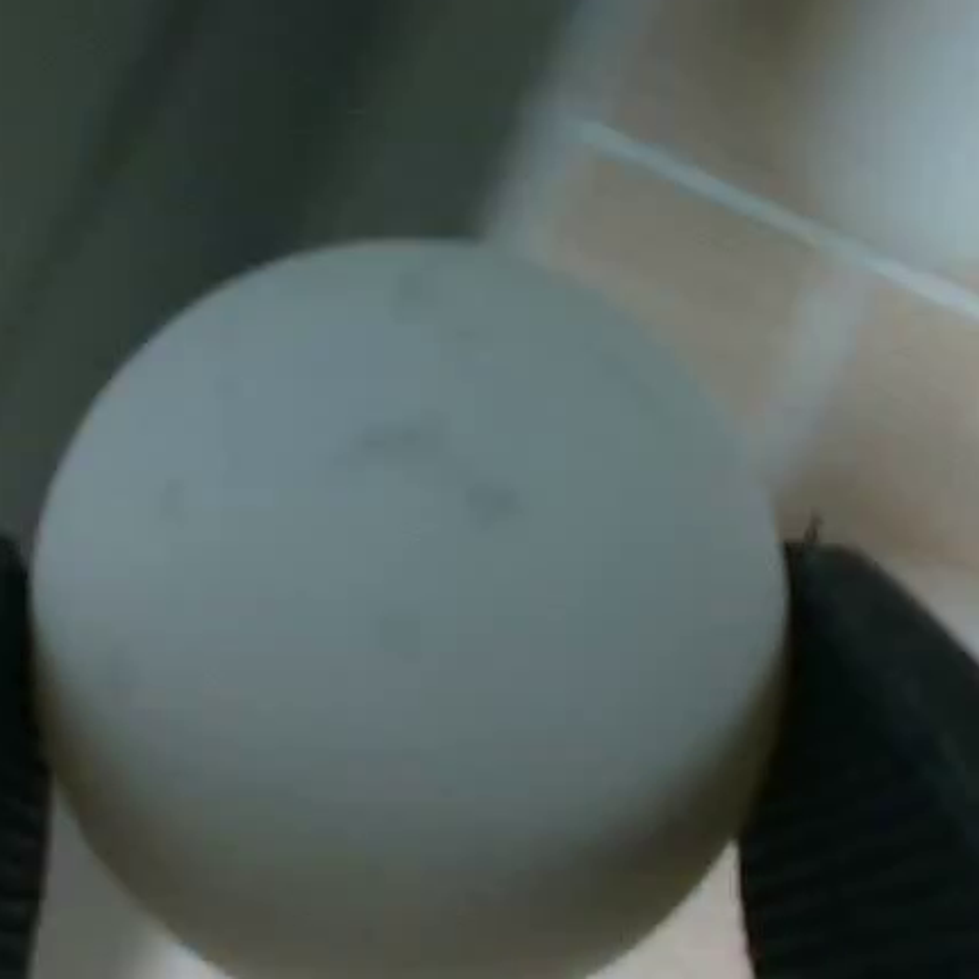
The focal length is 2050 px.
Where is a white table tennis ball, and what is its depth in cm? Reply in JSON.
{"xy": [412, 550], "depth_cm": 9.8}
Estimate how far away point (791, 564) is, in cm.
11.1
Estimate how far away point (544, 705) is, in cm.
9.6
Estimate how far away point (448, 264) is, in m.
0.11
